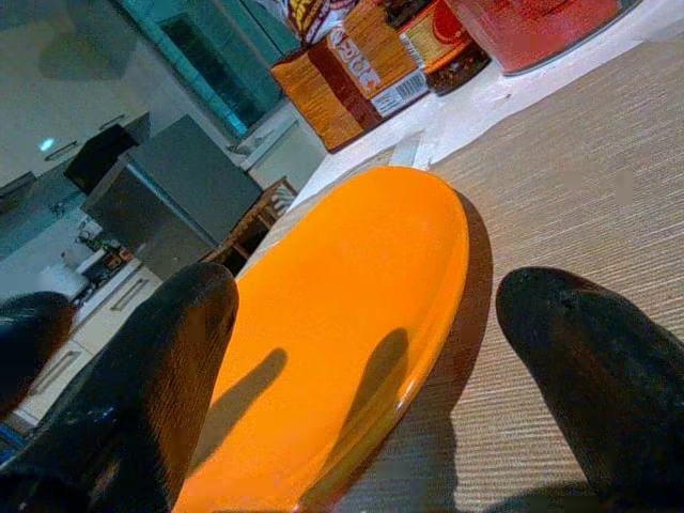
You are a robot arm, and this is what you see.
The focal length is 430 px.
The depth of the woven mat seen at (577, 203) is 14.8 centimetres.
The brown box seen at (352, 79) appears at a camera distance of 45.6 centimetres.
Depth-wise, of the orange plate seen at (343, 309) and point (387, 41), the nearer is the orange plate seen at (343, 309).
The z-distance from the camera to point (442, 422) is 11.7 centimetres.
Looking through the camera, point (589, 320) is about 7.1 centimetres away.
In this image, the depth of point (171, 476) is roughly 6.9 centimetres.
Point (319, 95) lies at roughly 48.3 centimetres from the camera.
